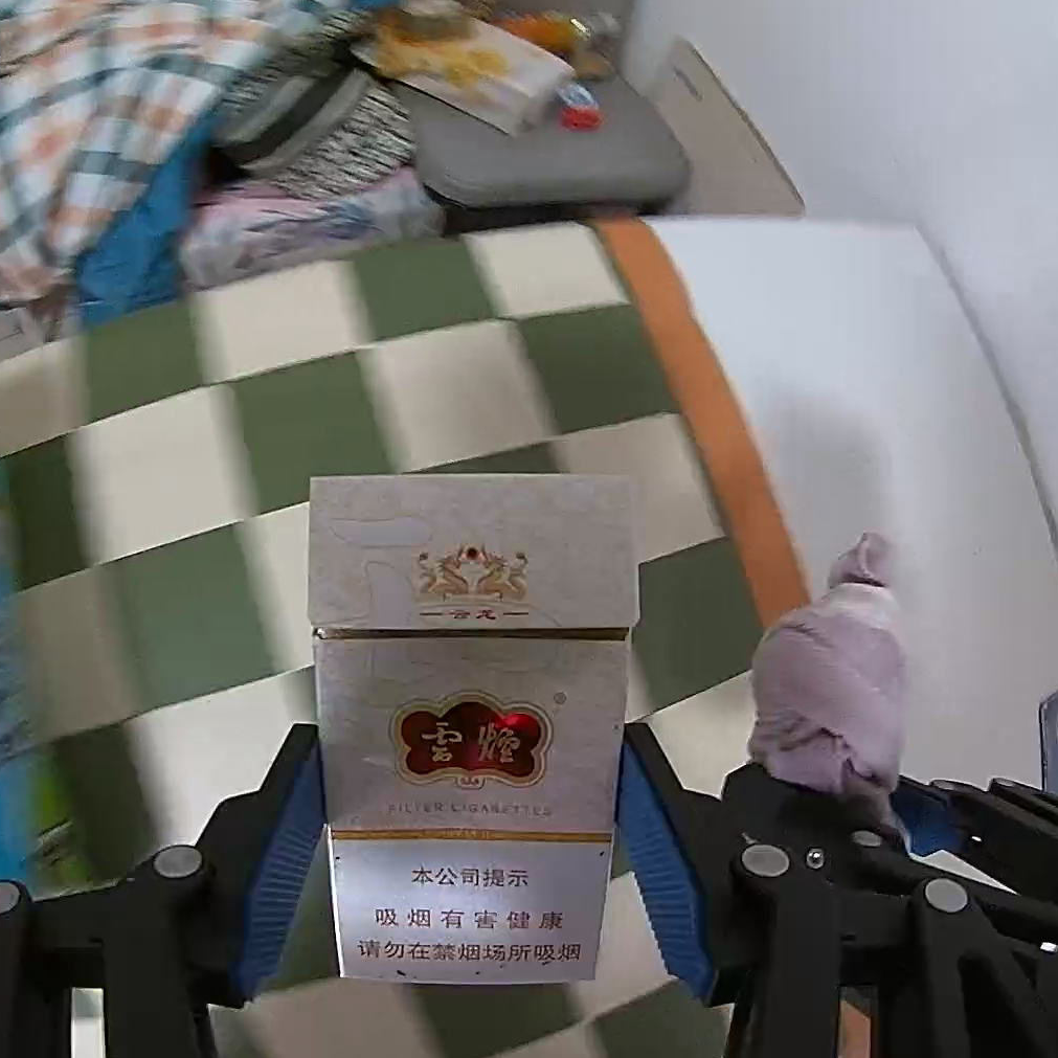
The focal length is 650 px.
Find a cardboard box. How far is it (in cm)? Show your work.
Pixel: (470, 605)
Opposite edges: (320, 729), (621, 729)
Apparent size = 621 − 320 = 301 px
Real size ≈ 5.4 cm
Distance from the camera = focal length × real size ÷ apparent size = 650 × 5.4 ÷ 301 = 11.7 cm
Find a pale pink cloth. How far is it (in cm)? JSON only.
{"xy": [830, 667], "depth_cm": 15.9}
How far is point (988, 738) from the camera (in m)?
0.354
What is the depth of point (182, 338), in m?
0.296
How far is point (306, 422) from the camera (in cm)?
30.0
